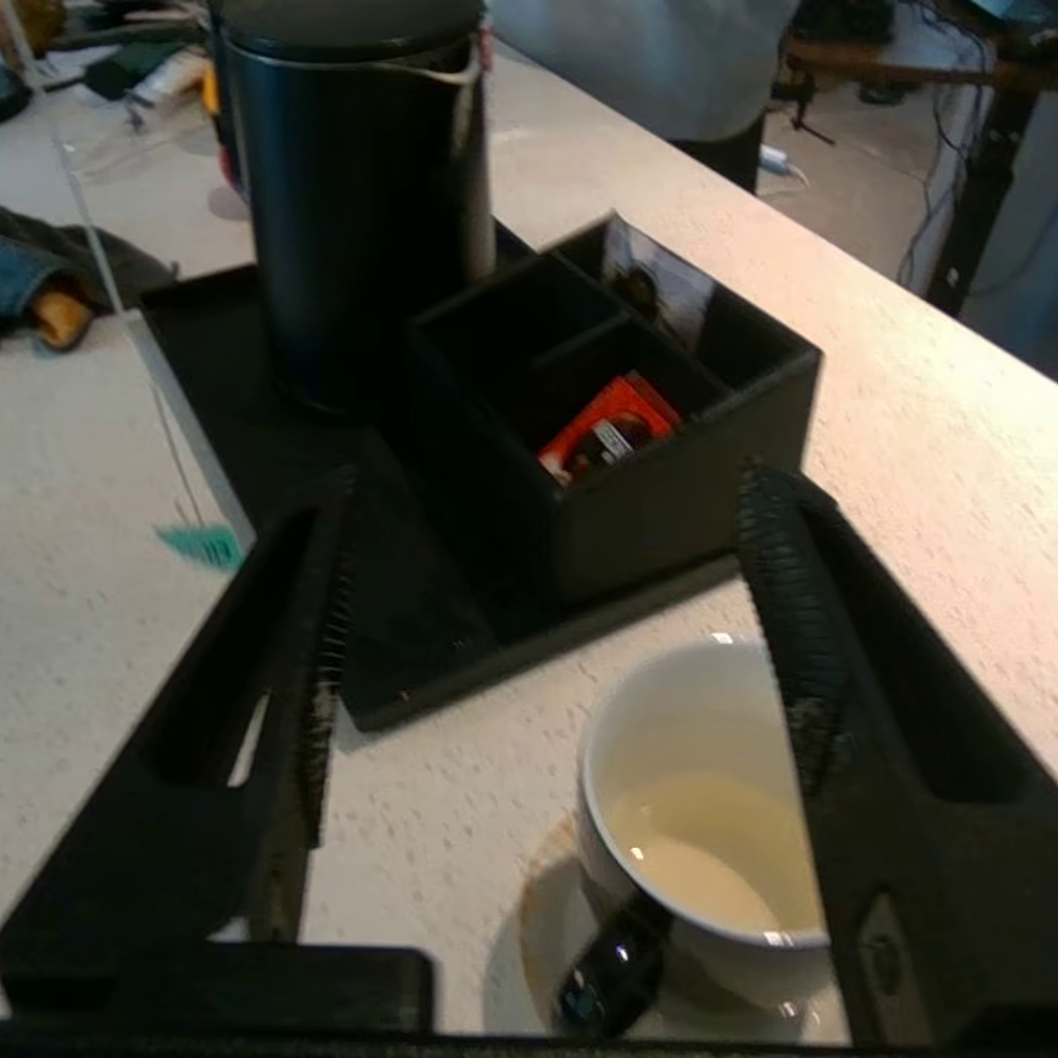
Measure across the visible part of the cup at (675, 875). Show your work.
Actual size ~ 8.8 cm
Endpoints: (643, 664), (694, 997)
Size in the image = sqrt((694 - 643)**2 + (997 - 664)**2) = 337 px
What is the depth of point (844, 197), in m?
2.327
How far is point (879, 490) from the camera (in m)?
0.464
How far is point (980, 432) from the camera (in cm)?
49.2
